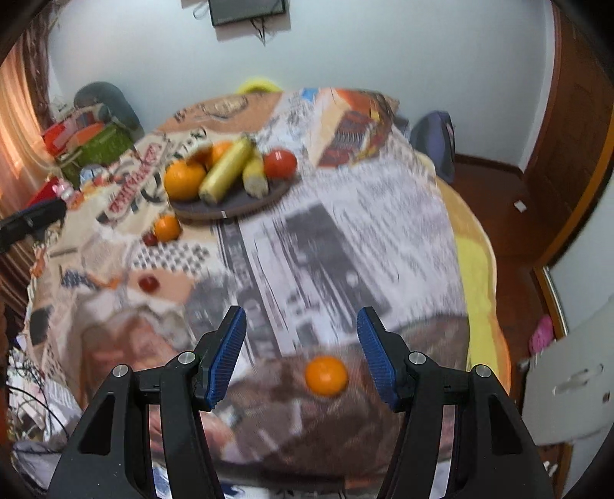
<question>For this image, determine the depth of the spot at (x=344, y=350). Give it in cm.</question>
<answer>19.4 cm</answer>
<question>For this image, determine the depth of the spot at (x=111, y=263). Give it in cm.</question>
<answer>27.0 cm</answer>
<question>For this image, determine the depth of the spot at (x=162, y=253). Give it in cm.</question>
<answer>27.4 cm</answer>
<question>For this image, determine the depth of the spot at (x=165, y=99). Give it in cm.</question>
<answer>111.2 cm</answer>
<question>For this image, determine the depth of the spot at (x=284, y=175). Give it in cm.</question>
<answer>31.8 cm</answer>
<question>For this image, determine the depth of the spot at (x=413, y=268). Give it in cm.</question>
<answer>23.6 cm</answer>
